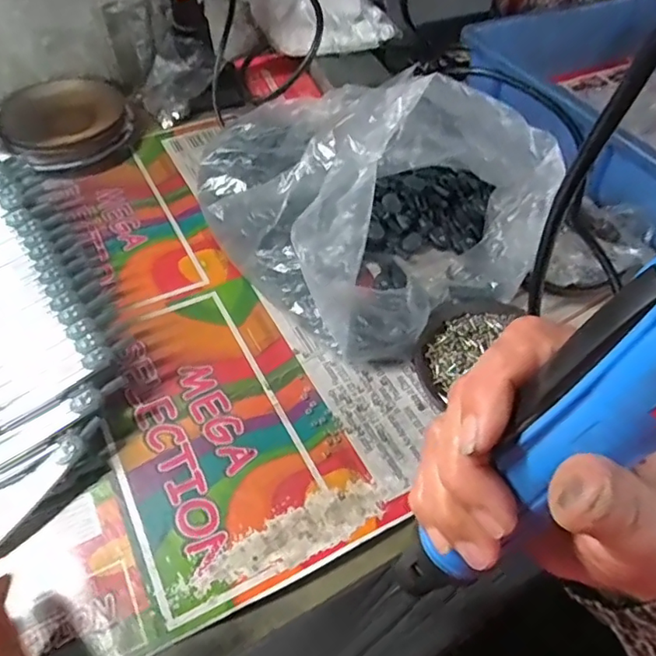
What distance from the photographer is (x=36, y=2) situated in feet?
1.798

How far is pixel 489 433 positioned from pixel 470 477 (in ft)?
0.062

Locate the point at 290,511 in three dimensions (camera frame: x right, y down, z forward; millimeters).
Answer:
(-22, 108, 326)

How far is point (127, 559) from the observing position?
1.006ft

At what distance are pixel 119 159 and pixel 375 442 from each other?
15.27 inches

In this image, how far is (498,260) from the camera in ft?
1.427

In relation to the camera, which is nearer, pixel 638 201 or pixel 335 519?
pixel 335 519

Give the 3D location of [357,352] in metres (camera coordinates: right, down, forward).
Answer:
(0.021, 0.018, 0.391)

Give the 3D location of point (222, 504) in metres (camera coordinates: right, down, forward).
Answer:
(-0.063, 0.105, 0.329)

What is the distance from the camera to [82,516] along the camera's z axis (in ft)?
1.069

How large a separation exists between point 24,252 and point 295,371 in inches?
8.69

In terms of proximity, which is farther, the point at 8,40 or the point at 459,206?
the point at 8,40

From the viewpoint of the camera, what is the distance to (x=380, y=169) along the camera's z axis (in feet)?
1.603

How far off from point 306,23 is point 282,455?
19.29 inches

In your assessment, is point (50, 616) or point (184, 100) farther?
point (184, 100)

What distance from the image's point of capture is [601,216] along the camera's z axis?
49.1 cm

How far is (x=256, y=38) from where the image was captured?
683mm

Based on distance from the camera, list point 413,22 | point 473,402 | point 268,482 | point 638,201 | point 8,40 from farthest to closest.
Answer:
point 413,22
point 8,40
point 638,201
point 268,482
point 473,402

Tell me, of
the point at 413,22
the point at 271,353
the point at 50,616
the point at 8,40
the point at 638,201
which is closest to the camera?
the point at 50,616

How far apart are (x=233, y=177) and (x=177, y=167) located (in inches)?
4.18

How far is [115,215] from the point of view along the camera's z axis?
1.647 feet

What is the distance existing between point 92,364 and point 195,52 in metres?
0.384

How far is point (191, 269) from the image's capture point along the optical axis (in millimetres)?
458
